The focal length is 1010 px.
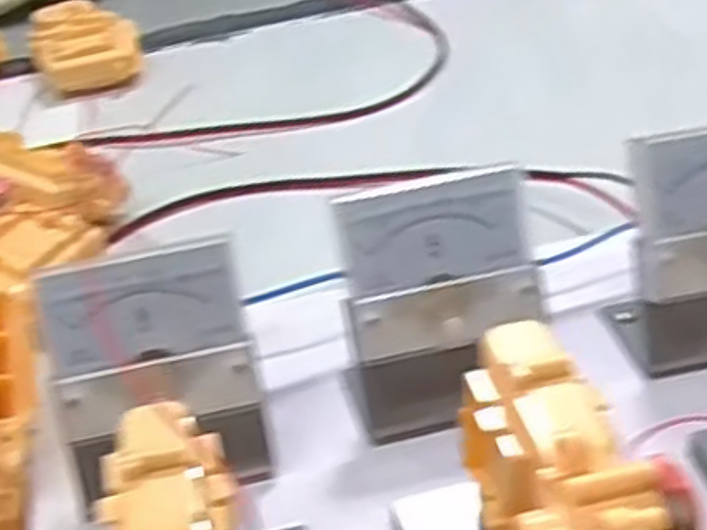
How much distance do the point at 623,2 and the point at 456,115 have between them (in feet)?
0.617

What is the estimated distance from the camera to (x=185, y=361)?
0.314m

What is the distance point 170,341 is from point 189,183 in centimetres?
28.8

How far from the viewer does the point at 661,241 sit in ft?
1.123

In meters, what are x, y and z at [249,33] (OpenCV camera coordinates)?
(-0.077, -0.171, 0.744)

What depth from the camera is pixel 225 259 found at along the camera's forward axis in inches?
12.21

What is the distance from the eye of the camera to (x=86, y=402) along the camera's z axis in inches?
12.13

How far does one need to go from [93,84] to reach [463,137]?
24.8 centimetres

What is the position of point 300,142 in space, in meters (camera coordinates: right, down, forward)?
(-0.033, -0.076, 0.627)

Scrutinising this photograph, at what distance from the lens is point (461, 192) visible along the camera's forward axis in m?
0.330

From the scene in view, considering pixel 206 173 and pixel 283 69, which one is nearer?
pixel 206 173

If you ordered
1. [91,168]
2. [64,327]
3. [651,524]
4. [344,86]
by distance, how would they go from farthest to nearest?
[344,86] > [91,168] > [64,327] > [651,524]

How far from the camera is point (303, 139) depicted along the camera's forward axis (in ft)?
2.067

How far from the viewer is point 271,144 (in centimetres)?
62.2

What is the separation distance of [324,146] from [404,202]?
12.02 inches

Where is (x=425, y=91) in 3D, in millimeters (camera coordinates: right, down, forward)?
(47, -115, 674)

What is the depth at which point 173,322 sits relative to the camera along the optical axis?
1.024 ft

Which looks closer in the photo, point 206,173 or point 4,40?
point 206,173

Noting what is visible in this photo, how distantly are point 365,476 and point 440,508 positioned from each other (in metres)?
0.028

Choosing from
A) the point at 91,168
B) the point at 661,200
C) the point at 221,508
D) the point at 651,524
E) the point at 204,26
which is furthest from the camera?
the point at 204,26

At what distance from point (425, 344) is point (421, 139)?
1.072 feet

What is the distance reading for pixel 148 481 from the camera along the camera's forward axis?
0.235 metres

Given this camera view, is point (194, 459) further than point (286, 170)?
No
